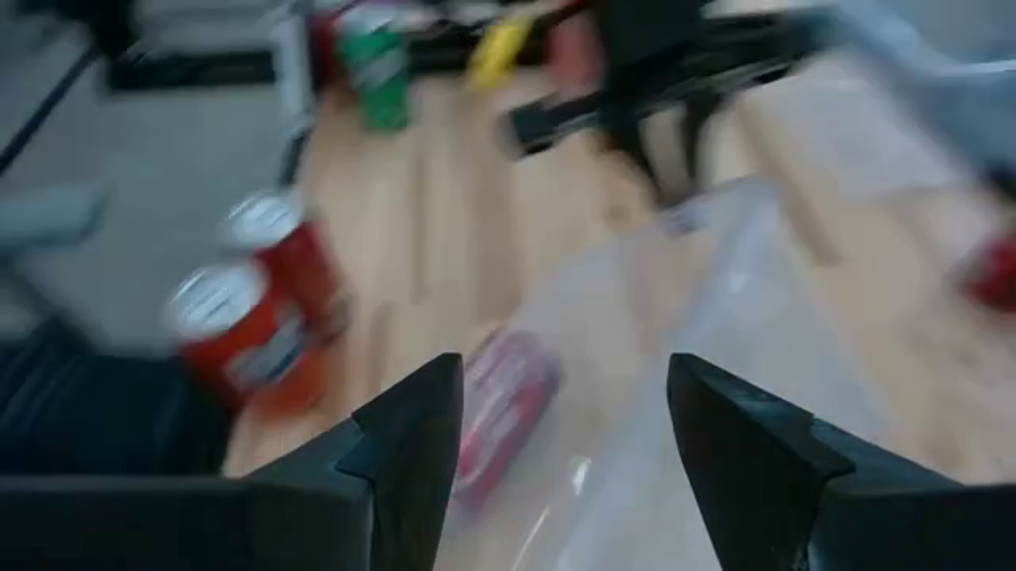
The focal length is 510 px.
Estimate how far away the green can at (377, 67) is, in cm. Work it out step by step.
Physical span ≈ 6.3 cm
Edge pixels: (351, 77), (406, 57)
Apparent span = √((406 - 351)² + (77 - 57)²) = 59 px
Distance from the camera = focal length · physical span / apparent span = 510 · 6.3 / 59 = 54.5 cm
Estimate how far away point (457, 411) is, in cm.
9.8
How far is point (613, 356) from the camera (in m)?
0.42
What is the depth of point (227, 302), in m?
0.31
